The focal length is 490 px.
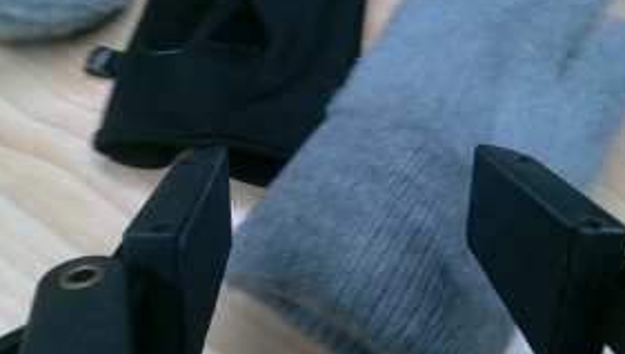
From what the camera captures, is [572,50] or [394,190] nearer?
[394,190]

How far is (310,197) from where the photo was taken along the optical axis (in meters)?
0.12

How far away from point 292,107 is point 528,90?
8.6cm

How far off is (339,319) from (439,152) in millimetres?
61

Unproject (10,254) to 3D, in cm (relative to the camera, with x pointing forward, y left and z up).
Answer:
(16.1, 10.1, -2.6)

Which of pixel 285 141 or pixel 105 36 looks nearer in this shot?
pixel 285 141

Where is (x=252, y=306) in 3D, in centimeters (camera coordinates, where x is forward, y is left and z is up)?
(15.6, 1.9, -4.1)

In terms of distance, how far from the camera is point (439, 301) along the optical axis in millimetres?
110

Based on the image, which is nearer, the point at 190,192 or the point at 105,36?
the point at 190,192

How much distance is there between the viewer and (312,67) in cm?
18.3

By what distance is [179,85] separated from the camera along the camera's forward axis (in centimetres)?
18.0

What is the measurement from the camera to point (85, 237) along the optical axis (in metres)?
0.17

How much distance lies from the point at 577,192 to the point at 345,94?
0.10m

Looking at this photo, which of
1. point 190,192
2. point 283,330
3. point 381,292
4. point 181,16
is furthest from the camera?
point 181,16

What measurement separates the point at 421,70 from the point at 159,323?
5.09 inches

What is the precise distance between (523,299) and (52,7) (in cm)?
19.2

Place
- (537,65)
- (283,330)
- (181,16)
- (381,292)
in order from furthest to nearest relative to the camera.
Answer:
(181,16) → (537,65) → (283,330) → (381,292)

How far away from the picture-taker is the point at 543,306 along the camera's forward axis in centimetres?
7.7

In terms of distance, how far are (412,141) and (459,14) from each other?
0.07m

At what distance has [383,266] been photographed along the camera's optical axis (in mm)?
110

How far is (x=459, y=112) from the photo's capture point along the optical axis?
16.3cm

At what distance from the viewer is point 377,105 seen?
0.16 meters

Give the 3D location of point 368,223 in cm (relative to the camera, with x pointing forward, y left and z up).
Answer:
(11.7, -1.3, -1.1)
